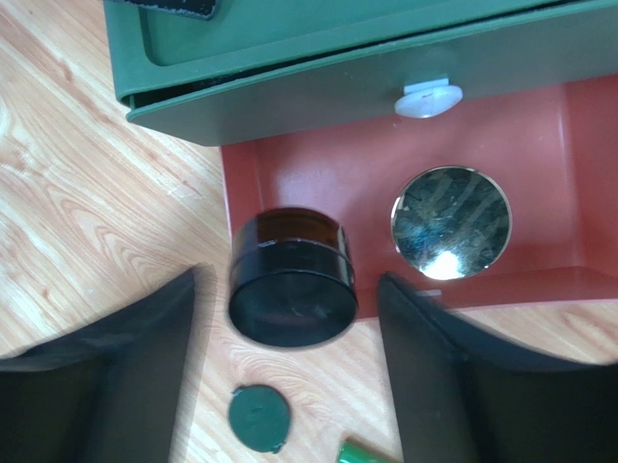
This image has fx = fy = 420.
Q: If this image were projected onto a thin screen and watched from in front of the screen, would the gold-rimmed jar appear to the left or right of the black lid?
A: right
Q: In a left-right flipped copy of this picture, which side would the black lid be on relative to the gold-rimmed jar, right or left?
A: right
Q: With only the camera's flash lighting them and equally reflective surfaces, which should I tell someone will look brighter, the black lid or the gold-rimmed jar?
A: the black lid
